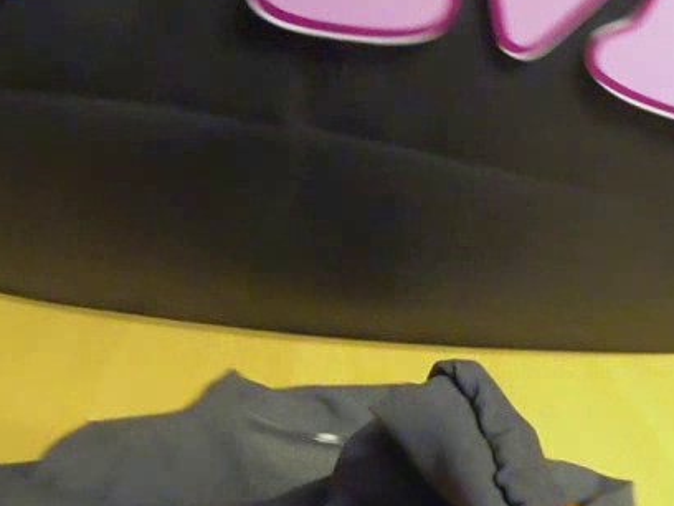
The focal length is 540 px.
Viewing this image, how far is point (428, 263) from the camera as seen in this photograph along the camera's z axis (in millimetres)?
411

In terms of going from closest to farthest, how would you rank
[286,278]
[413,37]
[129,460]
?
[413,37]
[129,460]
[286,278]

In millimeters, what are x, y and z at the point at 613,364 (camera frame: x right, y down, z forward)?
(283, 135, 485)

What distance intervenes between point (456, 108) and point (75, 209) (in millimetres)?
297

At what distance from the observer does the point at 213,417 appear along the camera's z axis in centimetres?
38.3

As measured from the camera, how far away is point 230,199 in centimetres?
37.5

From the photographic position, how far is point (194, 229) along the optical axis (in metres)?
0.396

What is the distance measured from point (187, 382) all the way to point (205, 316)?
0.241 ft

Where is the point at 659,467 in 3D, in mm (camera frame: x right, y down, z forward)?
(263, 215, 357)

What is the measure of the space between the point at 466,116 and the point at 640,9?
133 millimetres

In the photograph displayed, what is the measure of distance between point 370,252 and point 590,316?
22.0 centimetres

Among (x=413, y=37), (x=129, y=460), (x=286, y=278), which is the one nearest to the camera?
(x=413, y=37)

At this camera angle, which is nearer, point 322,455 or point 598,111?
point 598,111

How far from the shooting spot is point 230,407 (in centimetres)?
39.5

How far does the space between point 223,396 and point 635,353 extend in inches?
16.52

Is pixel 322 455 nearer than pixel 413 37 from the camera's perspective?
No

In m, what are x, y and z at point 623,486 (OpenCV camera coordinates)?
(0.211, 0.214, 0.334)

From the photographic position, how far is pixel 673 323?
1.469 feet

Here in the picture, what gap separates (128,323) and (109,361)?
0.056m

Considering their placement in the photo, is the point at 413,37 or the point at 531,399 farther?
the point at 531,399

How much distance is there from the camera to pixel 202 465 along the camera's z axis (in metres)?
0.347

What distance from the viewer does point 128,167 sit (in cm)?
35.5

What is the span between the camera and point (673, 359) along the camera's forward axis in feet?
1.623
